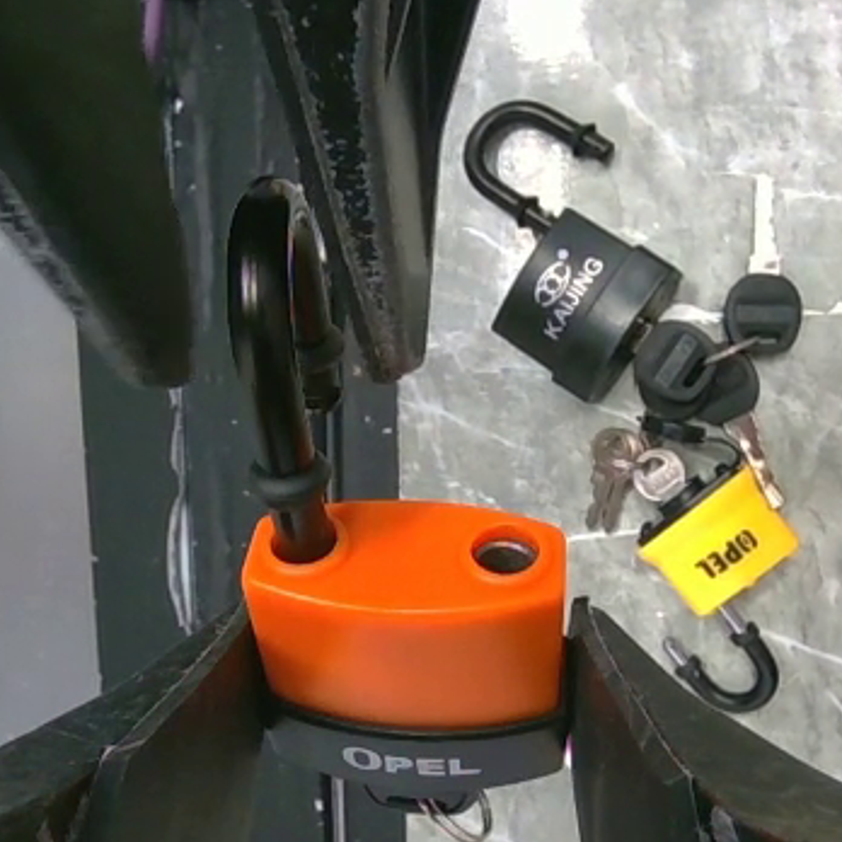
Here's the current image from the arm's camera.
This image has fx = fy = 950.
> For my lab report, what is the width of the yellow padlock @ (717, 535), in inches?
1.7
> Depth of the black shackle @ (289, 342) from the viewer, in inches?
4.1
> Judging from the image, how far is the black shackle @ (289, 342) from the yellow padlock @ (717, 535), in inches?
10.0
